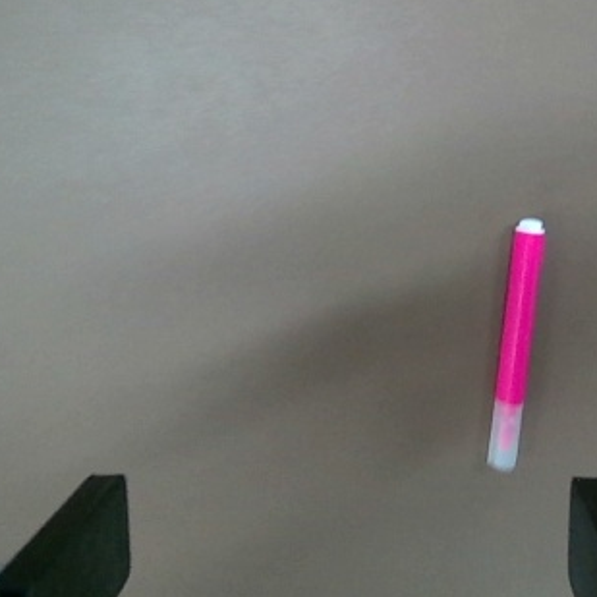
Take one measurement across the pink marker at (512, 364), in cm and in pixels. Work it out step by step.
Actual span ≈ 13.8 cm
Opposite edges: (498, 470), (532, 219)
Span in pixels = √((532 − 498)² + (470 − 219)²) = 253 px
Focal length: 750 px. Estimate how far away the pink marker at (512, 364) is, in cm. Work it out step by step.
Distance from the camera = focal length × actual span ÷ span in pixels = 750 × 13.8 ÷ 253 = 40.9 cm
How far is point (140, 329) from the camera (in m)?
0.372
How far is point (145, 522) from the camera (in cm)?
38.4
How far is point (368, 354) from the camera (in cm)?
38.9
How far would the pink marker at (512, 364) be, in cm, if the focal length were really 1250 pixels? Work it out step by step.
Distance from the camera = focal length × actual span ÷ span in pixels = 1250 × 13.8 ÷ 253 = 68.2 cm
